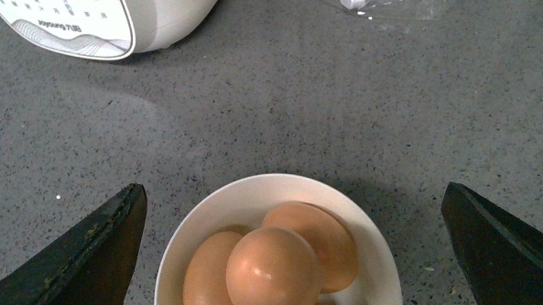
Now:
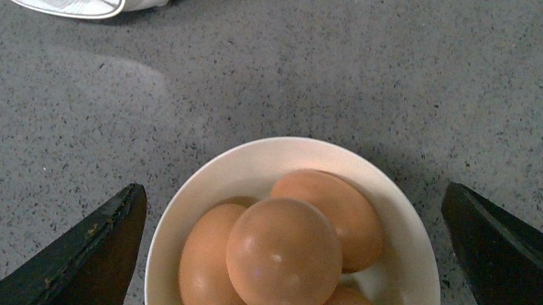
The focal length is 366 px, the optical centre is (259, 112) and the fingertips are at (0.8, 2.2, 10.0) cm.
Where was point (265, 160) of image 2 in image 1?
[258, 193]
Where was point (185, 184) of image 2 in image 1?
[189, 214]
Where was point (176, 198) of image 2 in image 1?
[181, 226]
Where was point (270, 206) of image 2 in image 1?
[262, 234]
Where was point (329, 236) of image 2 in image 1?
[311, 259]
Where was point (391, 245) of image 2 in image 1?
[365, 267]
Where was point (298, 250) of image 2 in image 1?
[285, 271]
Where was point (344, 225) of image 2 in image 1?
[325, 250]
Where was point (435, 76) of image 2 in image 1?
[408, 118]
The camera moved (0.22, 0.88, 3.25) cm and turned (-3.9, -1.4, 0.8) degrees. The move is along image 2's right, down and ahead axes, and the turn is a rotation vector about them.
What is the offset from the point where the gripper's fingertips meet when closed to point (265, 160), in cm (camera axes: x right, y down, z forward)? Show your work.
Same point in image 1: (258, 193)
Lens distortion: small
Corrected for the turn = (258, 193) rotated by (3.9, 1.4, -0.8) degrees = (268, 167)
Shift in y = 167 - 160 = 7 px, too small to triangulate
Depth ≈ 18.4 cm
Right of the camera = (x - centre x) × depth / focal length = (265 - 259) × 18.4 / 366 = 0.3 cm
Down from the camera = (y - centre y) × depth / focal length = (160 - 112) × 18.4 / 366 = 2.4 cm
From the fingertips = (right, down, depth) - fingertips = (0.3, 2.4, 18.4) - (0.8, 2.2, 10.0) = (-0.5, 0.2, 8.4) cm
If I closed now, would that point be between the fingertips? no
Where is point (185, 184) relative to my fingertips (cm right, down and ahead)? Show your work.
Same point in image 1: (189, 214)
Lens distortion: small
Corrected for the turn = (189, 214) rotated by (3.9, 1.4, -0.8) degrees = (201, 188)
Shift in x = 201 - 185 = 16 px
Pixels from centre = 201 - 259 = -58 px
Depth = (focal length × move right - pixels from centre × move ahead) / shift = (366 × 0.22 - (-58) × 3.25) / 16 = (80.52 - (-188.5)) / 16 = 269.02 / 16 = 16.8 cm
Right of the camera = (x - centre x) × depth / focal length = (185 - 259) × 16.8 / 366 = -3.4 cm
Down from the camera = (y - centre y) × depth / focal length = (184 - 112) × 16.8 / 366 = 3.3 cm
From the fingertips = (right, down, depth) - fingertips = (-3.4, 3.3, 16.8) - (0.8, 2.2, 10.0) = (-4.2, 1.1, 6.8) cm
If I closed now, would that point be between the fingertips? no
